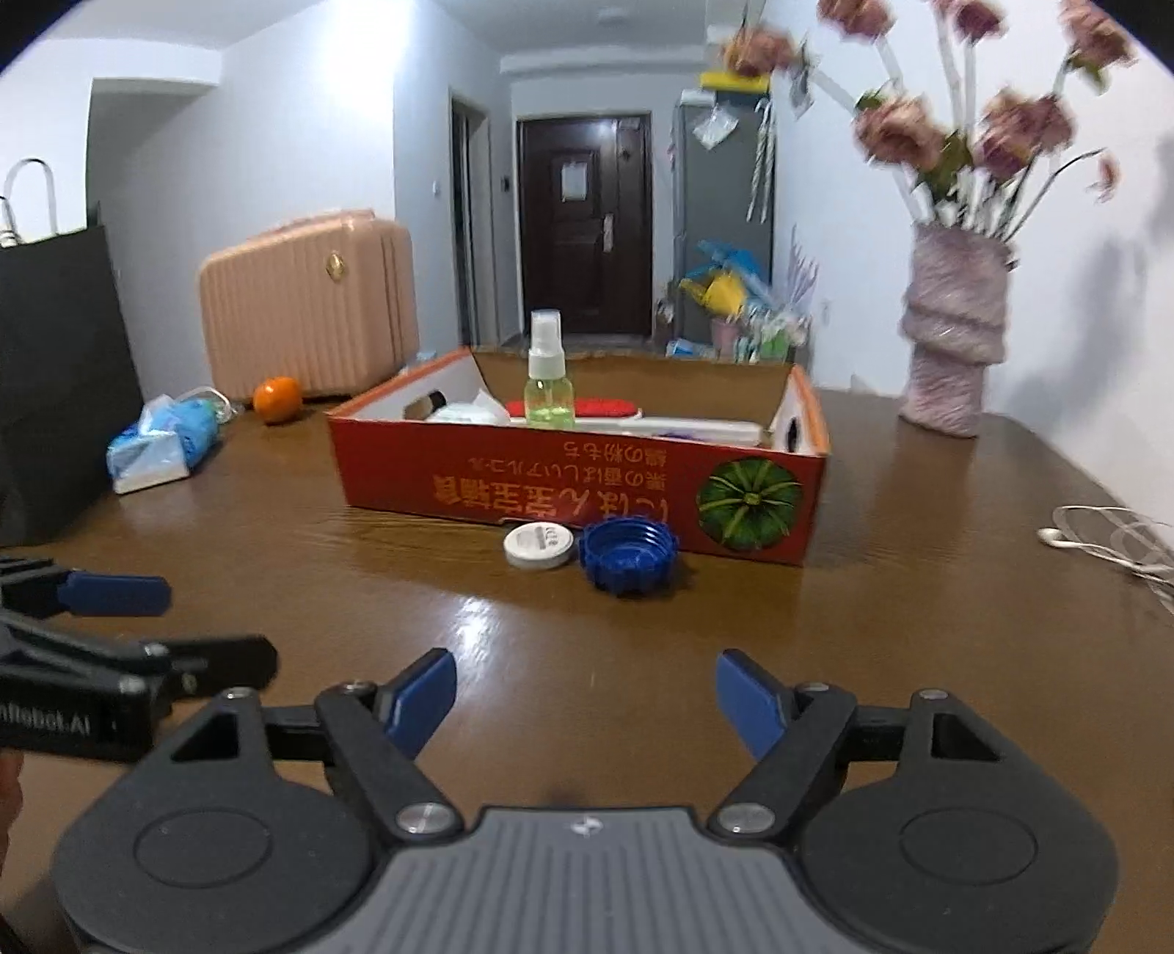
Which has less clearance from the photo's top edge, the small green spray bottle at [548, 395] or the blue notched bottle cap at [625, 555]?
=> the small green spray bottle
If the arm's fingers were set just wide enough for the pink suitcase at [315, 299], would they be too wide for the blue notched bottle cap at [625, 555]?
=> yes
